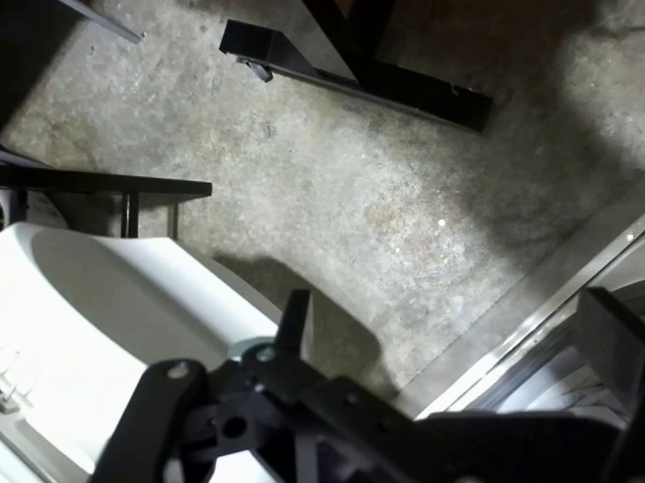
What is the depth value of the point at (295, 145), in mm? 1234 millimetres
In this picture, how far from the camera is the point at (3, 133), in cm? 150.2 centimetres
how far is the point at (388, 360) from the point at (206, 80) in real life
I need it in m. 0.850 metres
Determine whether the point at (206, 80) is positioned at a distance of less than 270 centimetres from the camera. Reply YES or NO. YES
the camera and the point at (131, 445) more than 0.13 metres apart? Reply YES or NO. NO
